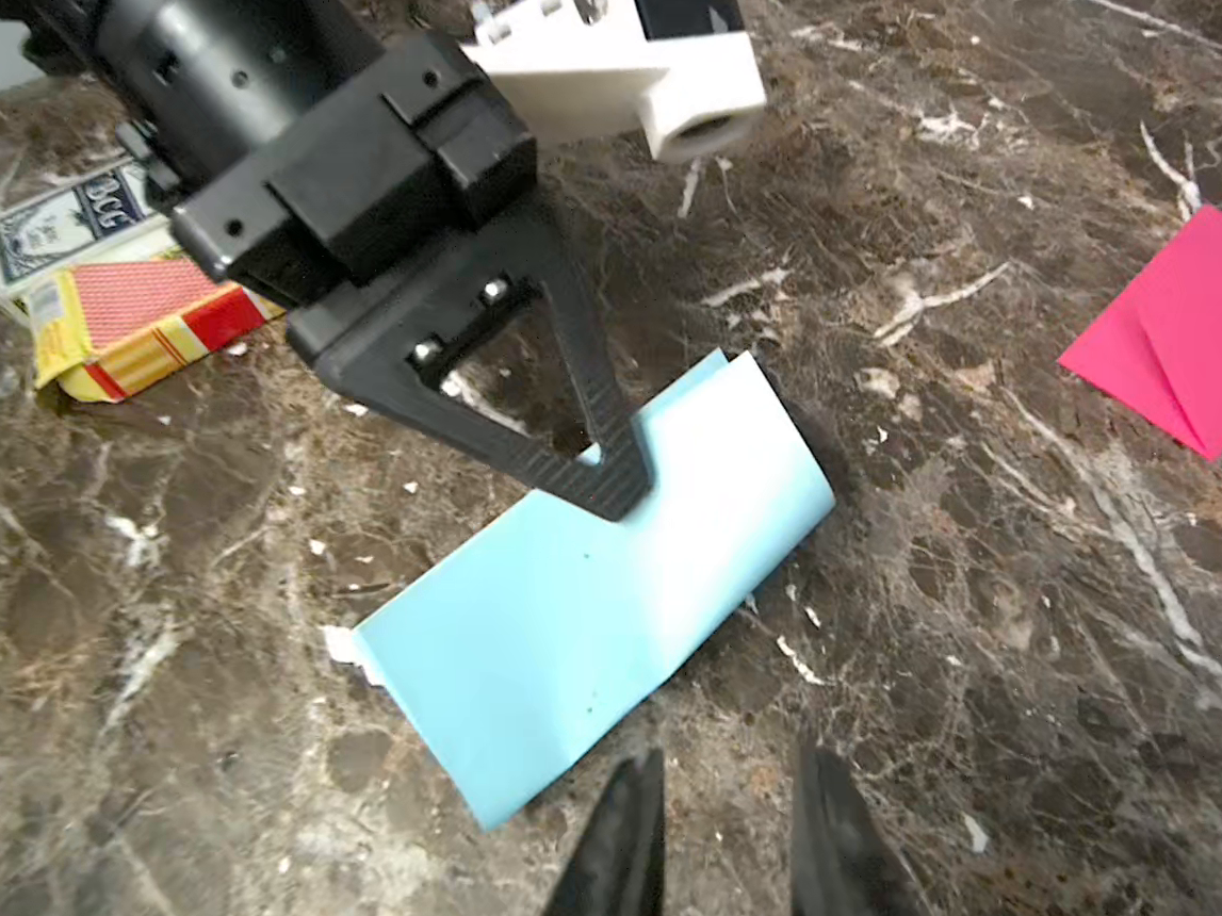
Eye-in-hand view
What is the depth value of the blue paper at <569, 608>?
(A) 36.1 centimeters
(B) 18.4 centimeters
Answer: B
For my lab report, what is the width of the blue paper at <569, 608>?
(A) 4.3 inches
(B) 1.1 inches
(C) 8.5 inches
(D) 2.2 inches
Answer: D
